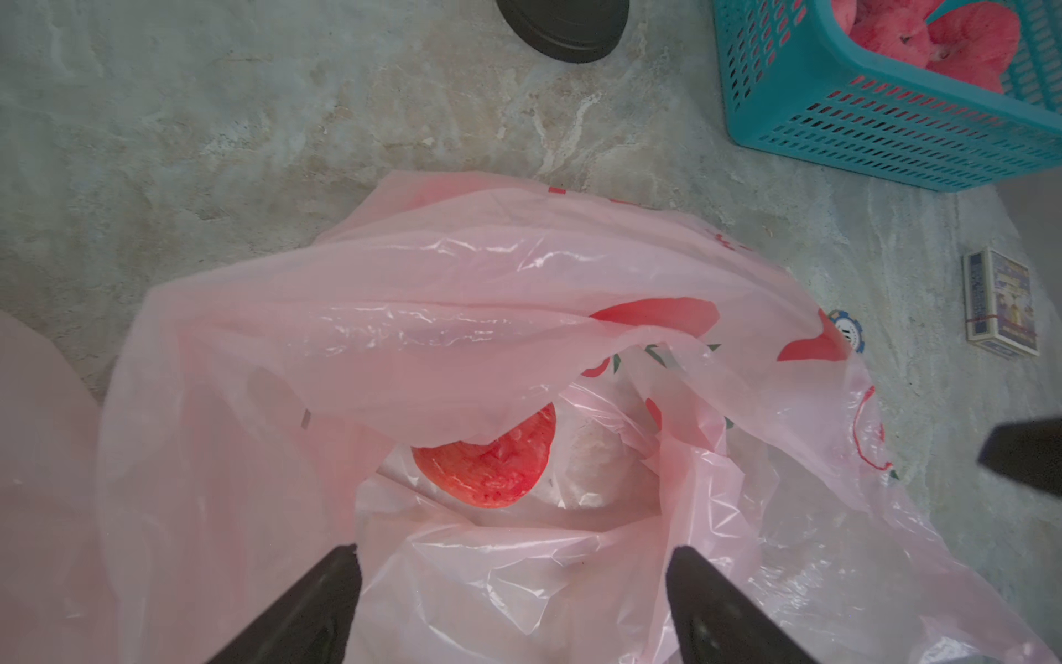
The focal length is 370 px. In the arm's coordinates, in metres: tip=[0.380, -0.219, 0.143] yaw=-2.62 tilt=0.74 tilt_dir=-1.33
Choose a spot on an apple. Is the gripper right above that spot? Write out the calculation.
Apple: pixel (488, 466)
Going straight down, the gripper lands at: (476, 505)
Error right in the picture ≈ 0.003 m
Error up in the picture ≈ 0.017 m
Picture right, in the arm's axes = (cos(yaw), sin(yaw)) = (cos(-2.62), sin(-2.62)) = (-0.867, -0.498)
Picture up, in the arm's axes = (-sin(yaw), cos(yaw)) = (0.498, -0.867)
Move = error right · picture right + error up · picture up = 0.003 · (-0.867, -0.498) + 0.017 · (0.498, -0.867) = (0.006, -0.016) m
Goal = tip + move = (0.380, -0.219) + (0.006, -0.016) = (0.386, -0.235) m
Length of the move = √(0.006² + (-0.016)²) = 0.017 m
Lined up (within 0.02 m)? 0.017 < 0.02, so yes
